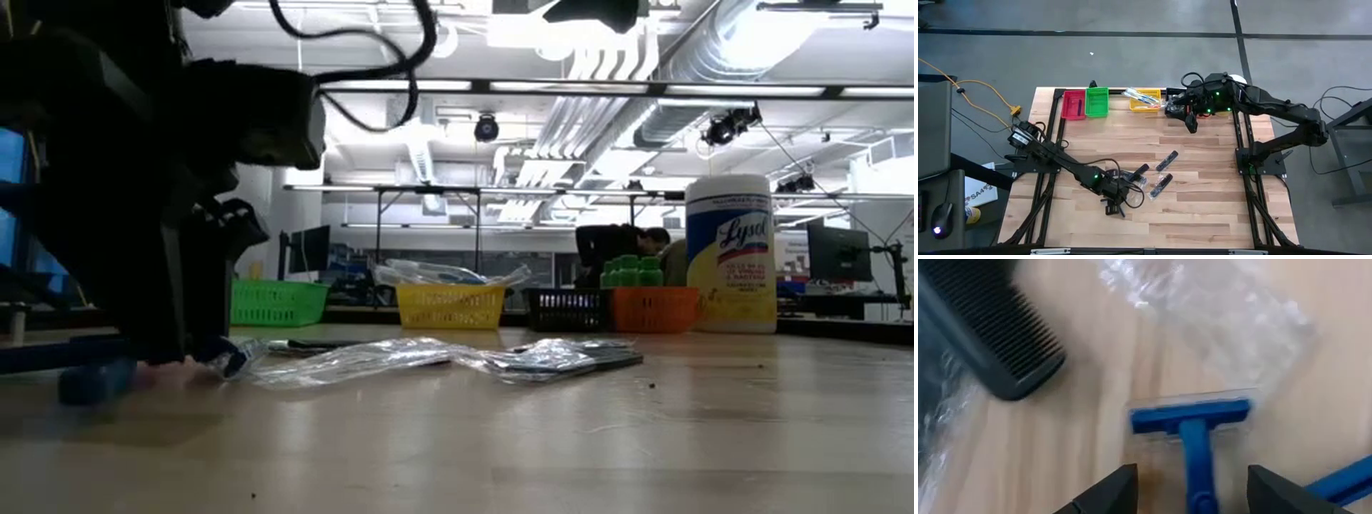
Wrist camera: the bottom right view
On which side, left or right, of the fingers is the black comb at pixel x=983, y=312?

left

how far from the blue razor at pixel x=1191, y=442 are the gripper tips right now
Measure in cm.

around 1.7 centimeters

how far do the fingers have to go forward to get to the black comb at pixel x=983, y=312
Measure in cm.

around 0.6 centimeters

